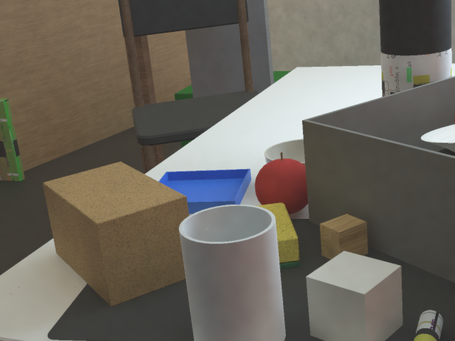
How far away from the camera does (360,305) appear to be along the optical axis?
547 millimetres

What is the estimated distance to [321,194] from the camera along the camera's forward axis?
2.572 feet

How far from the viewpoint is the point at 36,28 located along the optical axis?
3.393 m

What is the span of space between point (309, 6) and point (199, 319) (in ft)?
11.554

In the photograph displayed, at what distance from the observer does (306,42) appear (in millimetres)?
3994

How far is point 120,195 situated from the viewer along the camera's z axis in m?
0.713

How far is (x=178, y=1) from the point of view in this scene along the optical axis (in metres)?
2.340

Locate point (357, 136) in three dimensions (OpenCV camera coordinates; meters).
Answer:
(0.129, -0.034, 0.710)

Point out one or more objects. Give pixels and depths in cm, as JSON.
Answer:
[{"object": "block", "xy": [355, 299], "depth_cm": 54.8}]

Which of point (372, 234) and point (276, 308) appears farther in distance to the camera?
point (372, 234)

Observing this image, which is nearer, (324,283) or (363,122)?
(324,283)

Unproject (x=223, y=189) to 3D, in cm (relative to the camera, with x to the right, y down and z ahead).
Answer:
(-0.5, 2.5, 94.0)

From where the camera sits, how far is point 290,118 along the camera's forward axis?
4.110ft

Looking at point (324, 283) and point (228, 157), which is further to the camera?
point (228, 157)

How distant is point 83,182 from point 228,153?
0.369m

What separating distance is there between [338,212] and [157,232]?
205 mm

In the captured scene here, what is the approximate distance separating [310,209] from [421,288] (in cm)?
19.2

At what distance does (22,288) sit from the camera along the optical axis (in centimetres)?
73.4
